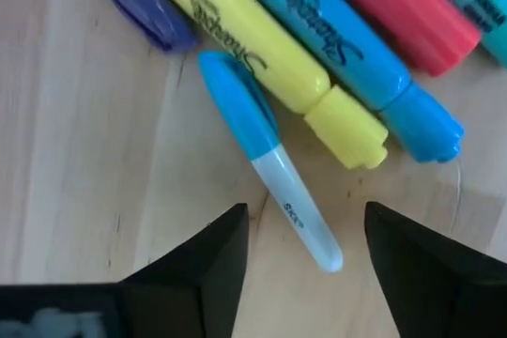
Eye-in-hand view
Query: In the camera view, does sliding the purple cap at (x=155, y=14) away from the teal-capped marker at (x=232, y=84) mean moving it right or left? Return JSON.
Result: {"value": "left"}
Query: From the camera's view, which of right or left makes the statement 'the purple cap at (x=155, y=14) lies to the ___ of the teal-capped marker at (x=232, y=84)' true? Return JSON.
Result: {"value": "left"}
